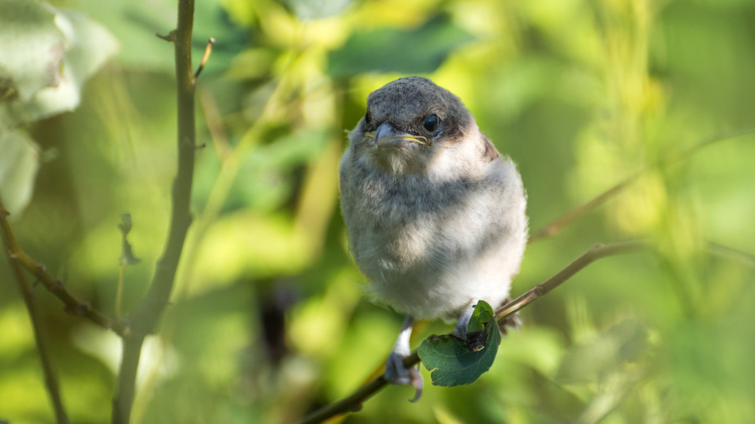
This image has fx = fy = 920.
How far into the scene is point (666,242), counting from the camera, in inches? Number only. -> 8.2
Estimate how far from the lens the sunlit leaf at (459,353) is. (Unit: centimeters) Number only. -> 27.7
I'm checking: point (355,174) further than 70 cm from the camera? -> no
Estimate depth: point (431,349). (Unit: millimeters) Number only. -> 276
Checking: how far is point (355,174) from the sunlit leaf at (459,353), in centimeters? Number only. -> 11.8
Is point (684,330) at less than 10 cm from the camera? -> no
